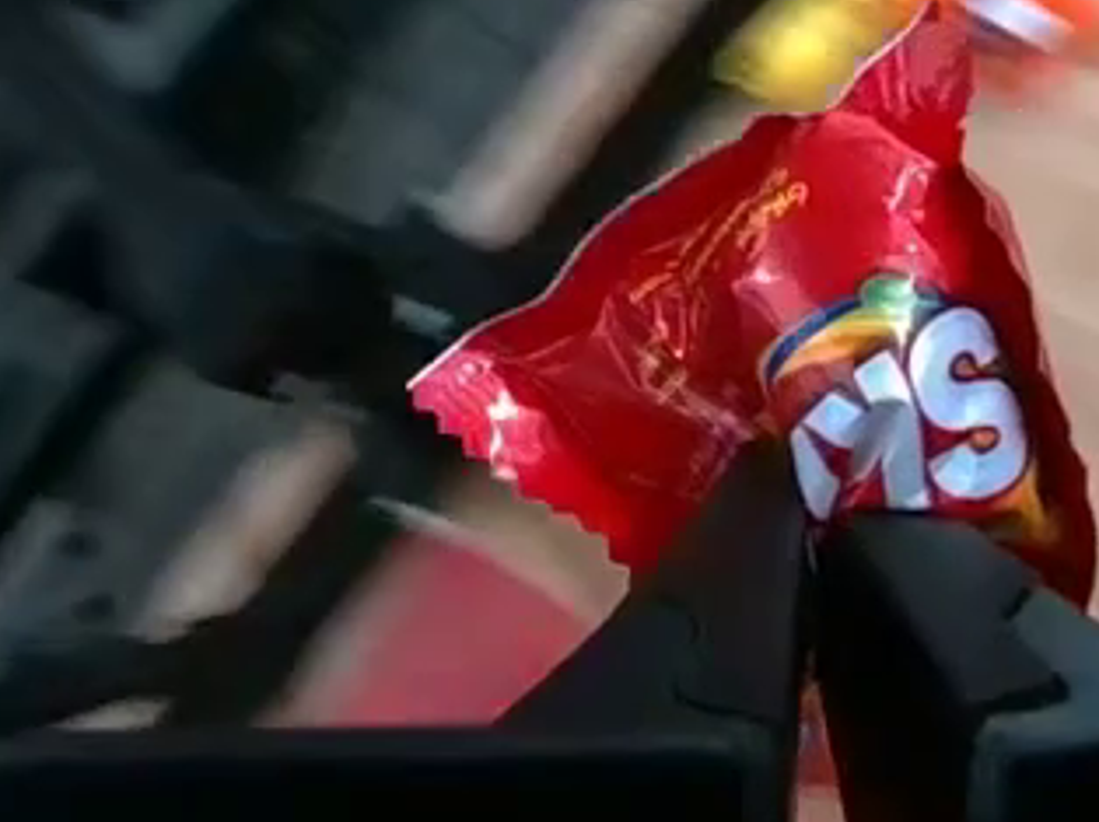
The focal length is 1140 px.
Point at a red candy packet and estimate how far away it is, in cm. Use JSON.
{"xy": [792, 306], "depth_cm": 10.6}
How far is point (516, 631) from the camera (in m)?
0.451
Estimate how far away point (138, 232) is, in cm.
49.2
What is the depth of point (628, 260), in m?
0.119
